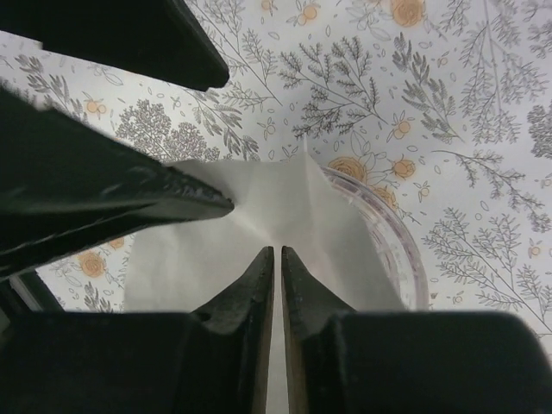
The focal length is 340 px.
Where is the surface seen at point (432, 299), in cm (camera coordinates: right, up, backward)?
(15.0, -8.7, -33.0)

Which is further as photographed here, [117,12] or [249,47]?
[249,47]

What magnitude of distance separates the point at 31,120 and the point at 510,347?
0.227ft

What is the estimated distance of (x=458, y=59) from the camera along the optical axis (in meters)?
0.30

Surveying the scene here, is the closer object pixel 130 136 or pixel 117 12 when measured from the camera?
pixel 117 12

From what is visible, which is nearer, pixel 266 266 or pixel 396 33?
pixel 266 266

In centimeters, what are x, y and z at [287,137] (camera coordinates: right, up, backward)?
(0.8, 7.1, -32.8)

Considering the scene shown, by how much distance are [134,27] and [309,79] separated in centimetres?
23.7

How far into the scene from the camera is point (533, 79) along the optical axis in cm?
29.9

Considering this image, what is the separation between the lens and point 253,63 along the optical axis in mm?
324

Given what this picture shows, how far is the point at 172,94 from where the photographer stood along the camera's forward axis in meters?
0.34

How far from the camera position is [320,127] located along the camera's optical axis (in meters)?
0.32

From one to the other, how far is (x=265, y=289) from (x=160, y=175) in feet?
0.14

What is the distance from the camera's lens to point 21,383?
30 mm

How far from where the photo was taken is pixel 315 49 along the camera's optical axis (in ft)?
1.04

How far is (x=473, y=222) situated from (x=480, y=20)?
18.2 centimetres

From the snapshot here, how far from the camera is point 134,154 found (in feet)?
0.24
